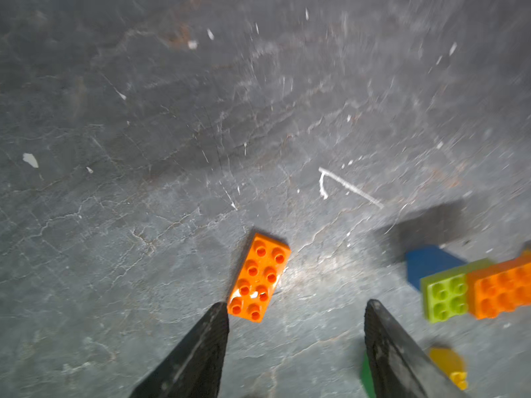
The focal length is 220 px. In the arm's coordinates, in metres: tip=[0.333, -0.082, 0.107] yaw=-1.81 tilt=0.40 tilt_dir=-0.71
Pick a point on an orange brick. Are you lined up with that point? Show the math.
Orange brick: at (268, 253)
Where the gripper would land: (275, 245)
Offset right in the picture: about -0.005 m
Offset up in the picture: about -0.005 m
Picture right, in the arm's axes = (cos(yaw), sin(yaw)) = (cos(-1.81), sin(-1.81)) = (-0.237, -0.972)
Picture up, in the arm's axes = (-sin(yaw), cos(yaw)) = (0.972, -0.237)
Move = offset right * picture right + offset up * picture up = -0.005 * (-0.237, -0.972) + (-0.005) * (0.972, -0.237) = (-0.004, 0.006) m
Goal = tip + move = (0.333, -0.082) + (-0.004, 0.006) = (0.329, -0.076) m
Length of the move = sqrt((-0.004)^2 + 0.006^2) = 0.007 m
Lined up (within 0.02 m)? 0.007 < 0.02, so yes
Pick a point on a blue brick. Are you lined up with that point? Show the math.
Blue brick: at (428, 260)
Where the gripper would land: (275, 245)
Offset right in the picture: about 0.139 m
Offset up in the picture: about -0.021 m
Picture right, in the arm's axes = (cos(yaw), sin(yaw)) = (cos(-1.81), sin(-1.81)) = (-0.237, -0.972)
Picture up, in the arm's axes = (-sin(yaw), cos(yaw)) = (0.972, -0.237)
Move = offset right * picture right + offset up * picture up = 0.139 * (-0.237, -0.972) + (-0.021) * (0.972, -0.237) = (-0.053, -0.130) m
Goal = tip + move = (0.333, -0.082) + (-0.053, -0.130) = (0.280, -0.212) m
Length of the move = sqrt((-0.053)^2 + (-0.130)^2) = 0.140 m
Lined up (within 0.02 m)? 0.140 >= 0.02, so no
